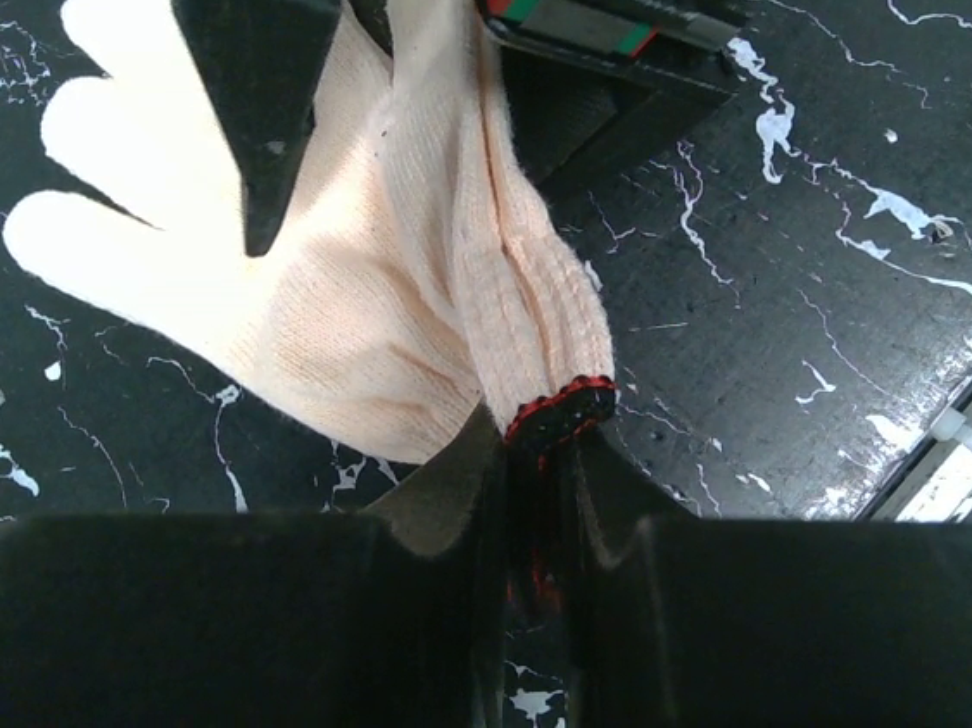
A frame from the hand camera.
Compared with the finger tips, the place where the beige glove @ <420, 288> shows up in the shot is higher.
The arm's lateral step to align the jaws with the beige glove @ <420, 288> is 2.9 centimetres to the left.
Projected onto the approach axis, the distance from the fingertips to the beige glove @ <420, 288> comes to 3.2 centimetres.
